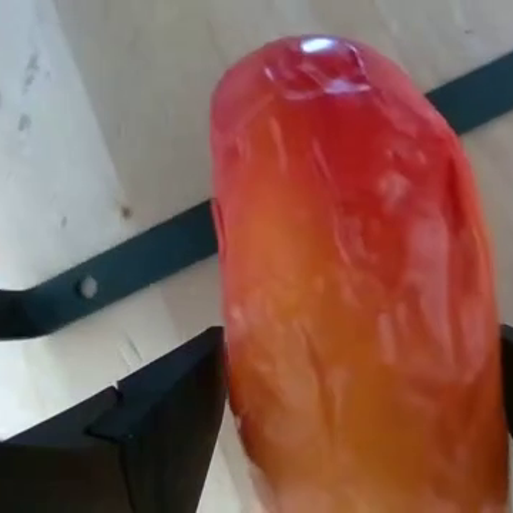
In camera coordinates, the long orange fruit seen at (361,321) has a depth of eight centimetres.
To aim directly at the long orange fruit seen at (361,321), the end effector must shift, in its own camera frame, up.
